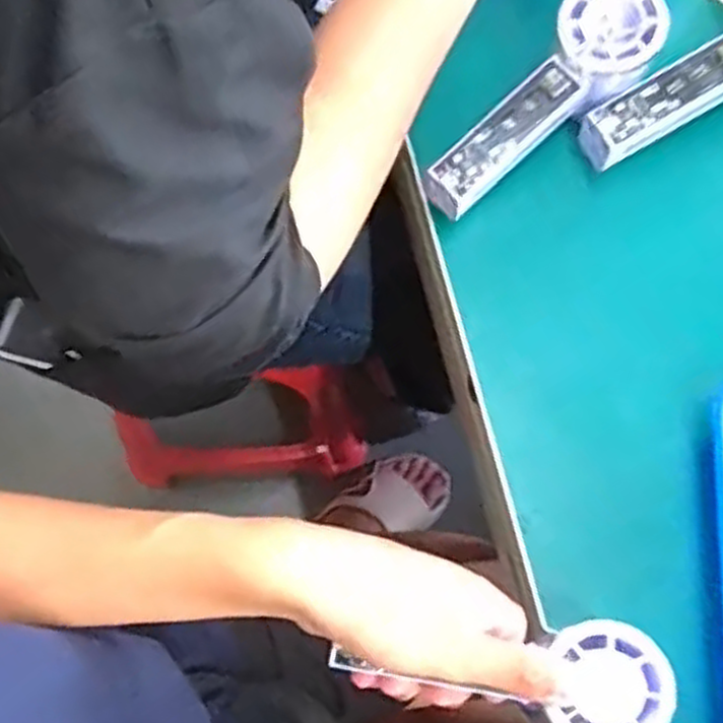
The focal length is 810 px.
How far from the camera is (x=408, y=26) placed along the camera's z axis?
16.11 inches

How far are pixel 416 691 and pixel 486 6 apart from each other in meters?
0.427

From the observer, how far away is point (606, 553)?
1.492 ft

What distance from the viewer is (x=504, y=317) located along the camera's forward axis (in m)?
0.480

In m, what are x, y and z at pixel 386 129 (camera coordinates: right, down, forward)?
(0.011, -0.113, 0.423)

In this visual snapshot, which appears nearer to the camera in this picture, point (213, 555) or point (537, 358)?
point (213, 555)

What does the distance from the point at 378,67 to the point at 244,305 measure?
134 mm

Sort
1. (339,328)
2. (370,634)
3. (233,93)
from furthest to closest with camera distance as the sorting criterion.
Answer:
(339,328) > (370,634) > (233,93)

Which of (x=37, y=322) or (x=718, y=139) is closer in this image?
(x=718, y=139)

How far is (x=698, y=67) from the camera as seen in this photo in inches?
19.06

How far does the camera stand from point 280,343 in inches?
15.77

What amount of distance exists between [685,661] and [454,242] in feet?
0.852

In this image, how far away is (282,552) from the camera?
0.345 m

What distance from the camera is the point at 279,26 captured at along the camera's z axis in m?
0.296

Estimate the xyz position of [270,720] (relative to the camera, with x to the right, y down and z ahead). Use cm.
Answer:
(-6.3, 24.8, 53.7)

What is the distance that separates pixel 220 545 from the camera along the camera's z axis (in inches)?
13.52

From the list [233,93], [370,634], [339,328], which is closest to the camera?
[233,93]

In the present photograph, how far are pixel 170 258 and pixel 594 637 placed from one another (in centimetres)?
24.9

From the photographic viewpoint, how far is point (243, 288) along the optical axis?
363mm

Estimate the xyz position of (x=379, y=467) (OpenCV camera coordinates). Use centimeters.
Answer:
(2.4, 14.9, 112.8)

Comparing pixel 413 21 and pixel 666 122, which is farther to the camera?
pixel 666 122

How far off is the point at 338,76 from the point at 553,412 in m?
0.214

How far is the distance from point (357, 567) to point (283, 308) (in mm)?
126
